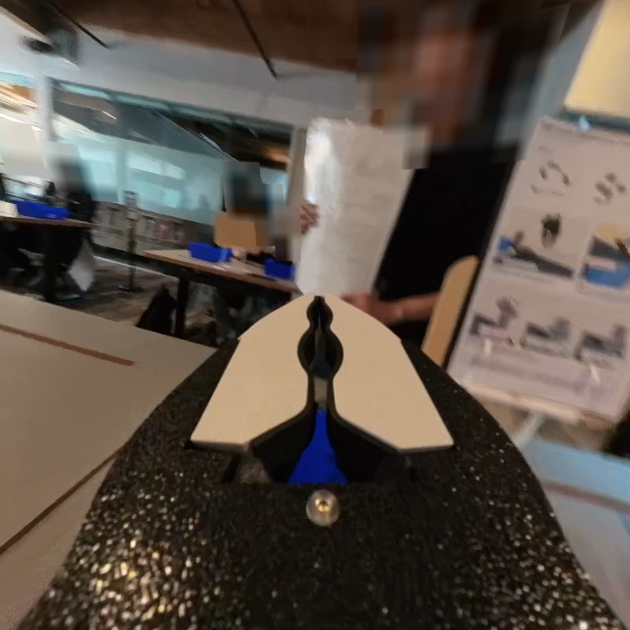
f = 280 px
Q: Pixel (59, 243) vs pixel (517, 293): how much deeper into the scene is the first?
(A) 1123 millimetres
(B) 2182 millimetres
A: B
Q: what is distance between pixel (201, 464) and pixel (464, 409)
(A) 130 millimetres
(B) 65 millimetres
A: B
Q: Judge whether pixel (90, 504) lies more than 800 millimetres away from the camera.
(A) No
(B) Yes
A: A
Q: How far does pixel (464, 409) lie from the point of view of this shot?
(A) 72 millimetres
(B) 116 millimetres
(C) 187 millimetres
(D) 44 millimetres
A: A
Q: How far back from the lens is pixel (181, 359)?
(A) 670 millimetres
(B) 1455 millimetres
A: A
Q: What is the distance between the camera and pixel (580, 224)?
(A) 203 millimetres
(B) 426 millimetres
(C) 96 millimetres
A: B
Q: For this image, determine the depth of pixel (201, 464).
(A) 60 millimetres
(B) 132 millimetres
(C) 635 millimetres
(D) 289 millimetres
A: A
